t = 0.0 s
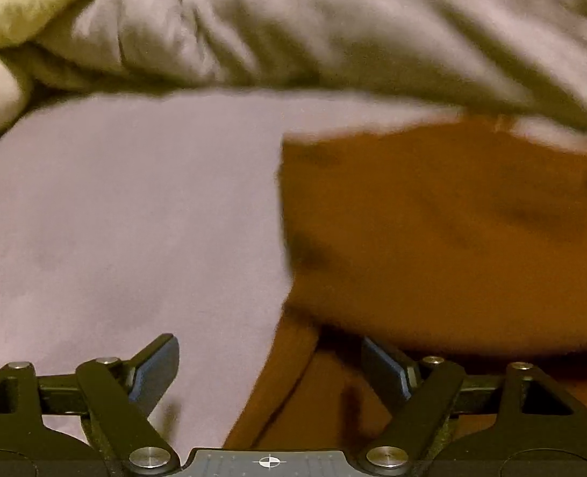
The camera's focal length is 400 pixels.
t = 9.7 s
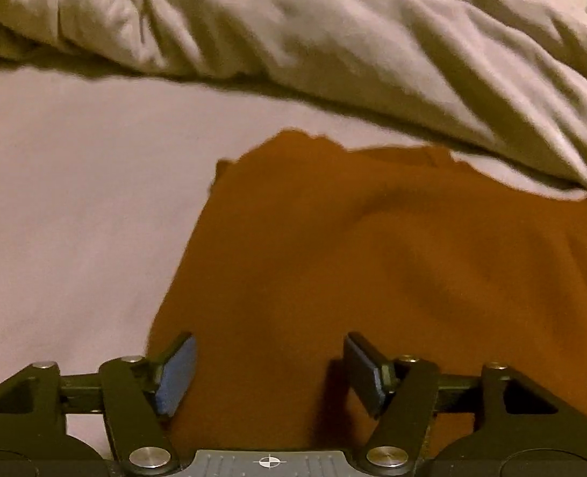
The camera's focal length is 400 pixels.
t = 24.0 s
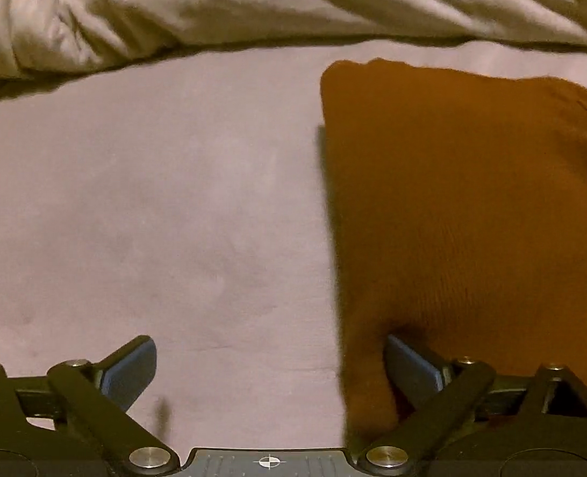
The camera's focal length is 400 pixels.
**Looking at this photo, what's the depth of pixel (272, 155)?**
11.2 in

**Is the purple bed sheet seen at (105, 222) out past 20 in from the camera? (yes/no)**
no

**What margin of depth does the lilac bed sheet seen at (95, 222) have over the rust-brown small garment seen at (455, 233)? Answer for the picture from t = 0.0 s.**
2.2 in

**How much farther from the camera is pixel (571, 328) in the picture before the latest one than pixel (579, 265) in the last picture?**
3.2 in

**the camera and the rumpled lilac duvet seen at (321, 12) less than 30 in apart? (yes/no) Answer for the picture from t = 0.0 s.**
yes

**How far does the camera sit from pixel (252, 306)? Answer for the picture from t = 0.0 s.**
8.8 in

